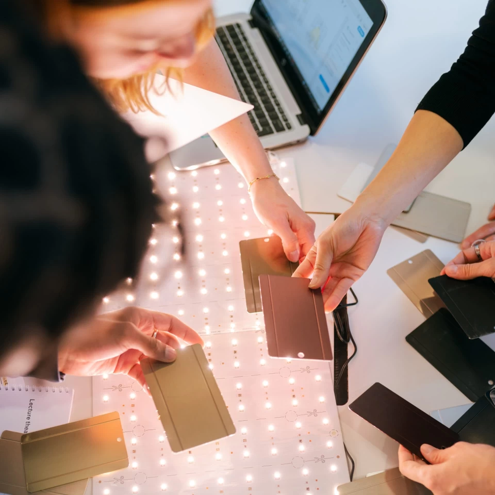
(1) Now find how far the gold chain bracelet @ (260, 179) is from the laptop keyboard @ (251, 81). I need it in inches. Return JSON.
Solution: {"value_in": 10.0}
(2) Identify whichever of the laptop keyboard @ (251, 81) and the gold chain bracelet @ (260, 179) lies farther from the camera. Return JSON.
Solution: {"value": "laptop keyboard"}
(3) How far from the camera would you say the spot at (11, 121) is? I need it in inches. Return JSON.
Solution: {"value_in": 28.4}
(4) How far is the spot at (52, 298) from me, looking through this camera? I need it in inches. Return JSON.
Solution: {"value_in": 30.9}
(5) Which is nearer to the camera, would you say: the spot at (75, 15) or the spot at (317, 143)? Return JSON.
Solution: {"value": "spot at (75, 15)"}
